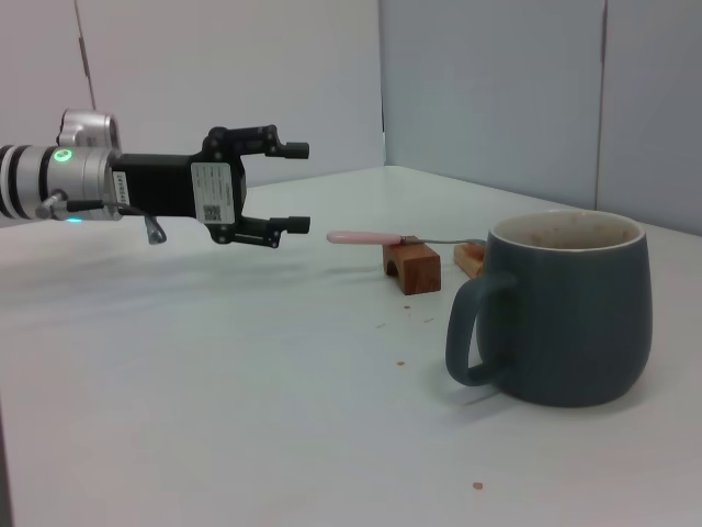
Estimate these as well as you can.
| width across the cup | 10 cm |
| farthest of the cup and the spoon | The spoon |
